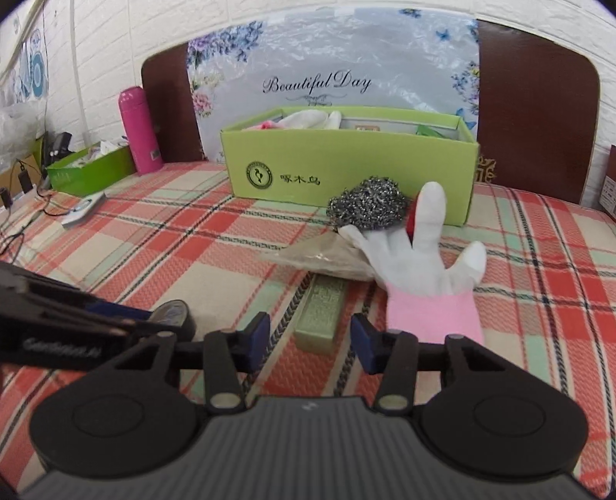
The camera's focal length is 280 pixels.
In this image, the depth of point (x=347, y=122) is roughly 39cm.
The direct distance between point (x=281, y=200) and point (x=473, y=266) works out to 22cm.
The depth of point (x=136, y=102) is 44cm.
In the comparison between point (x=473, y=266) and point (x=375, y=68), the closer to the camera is point (x=473, y=266).
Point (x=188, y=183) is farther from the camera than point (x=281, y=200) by 9cm.
